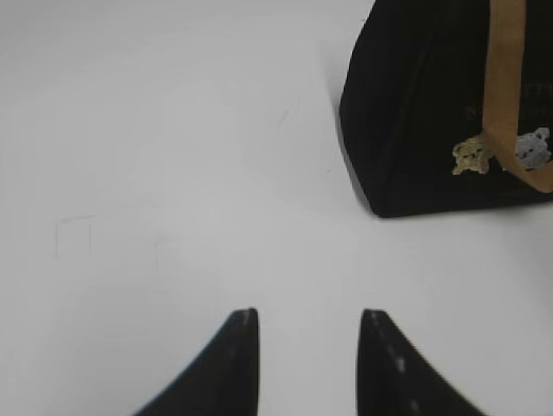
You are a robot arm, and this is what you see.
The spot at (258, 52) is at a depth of 56.3 cm.
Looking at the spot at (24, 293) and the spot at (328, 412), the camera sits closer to the spot at (328, 412).
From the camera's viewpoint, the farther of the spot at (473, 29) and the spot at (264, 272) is the spot at (264, 272).
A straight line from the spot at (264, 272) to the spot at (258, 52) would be 27.1 cm long.
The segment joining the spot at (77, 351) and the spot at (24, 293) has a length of 6.4 cm.
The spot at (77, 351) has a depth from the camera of 36.3 cm.
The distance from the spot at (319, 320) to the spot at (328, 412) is 6.4 cm.
